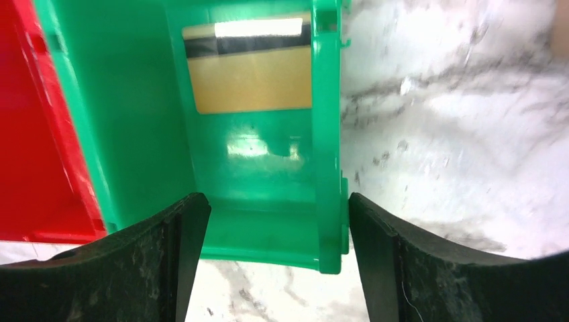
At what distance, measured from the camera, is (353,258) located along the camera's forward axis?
22.2 cm

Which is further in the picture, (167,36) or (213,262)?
(213,262)

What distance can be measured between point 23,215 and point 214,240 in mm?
151

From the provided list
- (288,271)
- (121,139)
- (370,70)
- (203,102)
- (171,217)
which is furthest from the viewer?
(288,271)

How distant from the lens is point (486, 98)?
165 mm

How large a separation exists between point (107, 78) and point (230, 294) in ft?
0.672

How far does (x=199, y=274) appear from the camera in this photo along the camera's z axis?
0.261 meters

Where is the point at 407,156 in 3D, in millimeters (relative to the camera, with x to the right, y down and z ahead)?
(78, -4, 186)

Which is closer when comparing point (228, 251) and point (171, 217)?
point (171, 217)

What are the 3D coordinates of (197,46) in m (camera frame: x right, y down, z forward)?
(-0.056, -0.073, 0.183)

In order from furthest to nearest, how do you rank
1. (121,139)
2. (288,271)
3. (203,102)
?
(288,271) > (203,102) > (121,139)

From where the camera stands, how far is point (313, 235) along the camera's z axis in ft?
0.585

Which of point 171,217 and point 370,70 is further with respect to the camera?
point 370,70

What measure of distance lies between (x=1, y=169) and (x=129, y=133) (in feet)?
0.407

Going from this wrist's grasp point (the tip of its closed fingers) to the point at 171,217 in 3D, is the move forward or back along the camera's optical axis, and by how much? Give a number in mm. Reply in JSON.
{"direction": "back", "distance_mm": 43}

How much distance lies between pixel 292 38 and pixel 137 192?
124 millimetres

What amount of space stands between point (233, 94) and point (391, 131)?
104 mm

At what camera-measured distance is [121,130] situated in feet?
0.493

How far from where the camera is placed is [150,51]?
168 mm

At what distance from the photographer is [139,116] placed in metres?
0.162

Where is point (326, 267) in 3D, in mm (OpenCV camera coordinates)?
(20, 52, 143)

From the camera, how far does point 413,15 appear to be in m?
0.158

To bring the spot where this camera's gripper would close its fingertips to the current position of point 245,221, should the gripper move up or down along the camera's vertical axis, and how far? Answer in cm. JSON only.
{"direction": "down", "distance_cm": 2.2}

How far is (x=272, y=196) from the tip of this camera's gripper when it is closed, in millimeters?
58

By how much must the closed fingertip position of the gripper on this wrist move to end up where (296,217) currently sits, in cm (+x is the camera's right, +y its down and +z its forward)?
(1.2, 1.9, 5.1)

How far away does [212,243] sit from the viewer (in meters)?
0.179

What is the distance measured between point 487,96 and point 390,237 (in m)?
0.130
